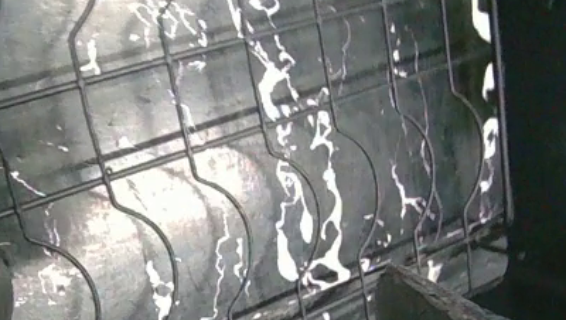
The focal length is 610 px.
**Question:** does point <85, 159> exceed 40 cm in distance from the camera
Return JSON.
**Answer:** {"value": false}

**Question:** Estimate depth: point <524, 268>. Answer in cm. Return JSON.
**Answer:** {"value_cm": 34.6}

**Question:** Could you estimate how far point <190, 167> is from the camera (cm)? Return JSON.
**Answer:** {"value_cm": 26.5}

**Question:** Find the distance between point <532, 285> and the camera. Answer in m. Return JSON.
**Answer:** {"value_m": 0.340}

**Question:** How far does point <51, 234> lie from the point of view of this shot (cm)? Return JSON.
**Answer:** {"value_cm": 23.5}

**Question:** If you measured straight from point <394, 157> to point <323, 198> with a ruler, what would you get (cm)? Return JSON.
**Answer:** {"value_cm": 4.7}

